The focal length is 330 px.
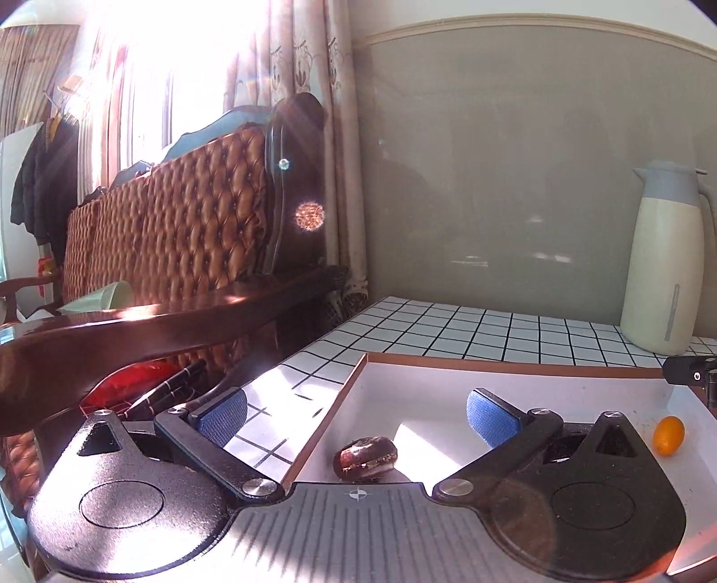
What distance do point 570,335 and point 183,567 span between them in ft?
1.690

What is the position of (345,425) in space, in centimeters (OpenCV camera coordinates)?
(-1.0, 8.6, 24.0)

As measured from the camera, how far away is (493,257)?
0.561 metres

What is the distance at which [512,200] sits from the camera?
1.698 ft

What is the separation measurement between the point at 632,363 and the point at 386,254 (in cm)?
48.6

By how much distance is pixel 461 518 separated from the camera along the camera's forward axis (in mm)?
51

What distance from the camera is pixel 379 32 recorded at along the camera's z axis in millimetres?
520

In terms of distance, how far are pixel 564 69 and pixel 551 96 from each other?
68 millimetres

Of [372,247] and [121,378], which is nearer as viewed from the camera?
[121,378]

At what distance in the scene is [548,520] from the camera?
0.045m

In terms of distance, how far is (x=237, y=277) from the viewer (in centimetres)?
53.0

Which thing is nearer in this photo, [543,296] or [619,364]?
[619,364]

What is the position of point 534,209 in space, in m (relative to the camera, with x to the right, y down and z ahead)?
(0.301, -0.172, 0.501)

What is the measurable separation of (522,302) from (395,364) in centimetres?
37.1

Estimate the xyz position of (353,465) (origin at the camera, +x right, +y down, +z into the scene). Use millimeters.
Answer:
(-3, 95, 190)

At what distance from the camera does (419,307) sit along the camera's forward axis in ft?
1.894

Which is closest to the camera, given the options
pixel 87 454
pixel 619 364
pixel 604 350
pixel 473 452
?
pixel 87 454

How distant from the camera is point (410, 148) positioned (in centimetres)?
57.7

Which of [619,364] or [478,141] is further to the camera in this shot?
[478,141]

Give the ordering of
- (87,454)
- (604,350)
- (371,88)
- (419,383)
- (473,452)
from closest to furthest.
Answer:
1. (87,454)
2. (473,452)
3. (419,383)
4. (604,350)
5. (371,88)

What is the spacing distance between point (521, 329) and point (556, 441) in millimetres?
425

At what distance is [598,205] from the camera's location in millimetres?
439

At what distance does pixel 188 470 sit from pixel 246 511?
0.76 inches
